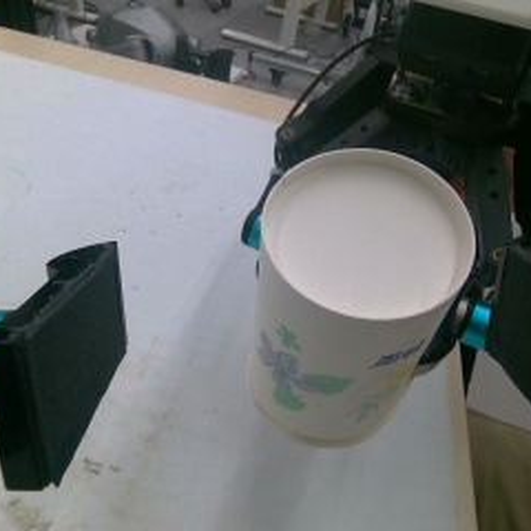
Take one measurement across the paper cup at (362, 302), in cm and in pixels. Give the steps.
Real size ≈ 4.8 cm
Edge pixels: (261, 248), (430, 339)
Size in the image = √((430 − 261)² + (339 − 248)²) = 192 px
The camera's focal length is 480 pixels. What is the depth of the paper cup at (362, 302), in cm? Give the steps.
Distance from the camera = focal length × real size ÷ size in the image = 480 × 4.8 ÷ 192 = 12.0 cm
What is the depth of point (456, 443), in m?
0.247
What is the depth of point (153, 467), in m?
0.213
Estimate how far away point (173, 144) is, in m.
0.429
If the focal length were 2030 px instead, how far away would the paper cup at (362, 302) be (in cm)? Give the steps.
Distance from the camera = focal length × real size ÷ size in the image = 2030 × 4.8 ÷ 192 = 50.8 cm
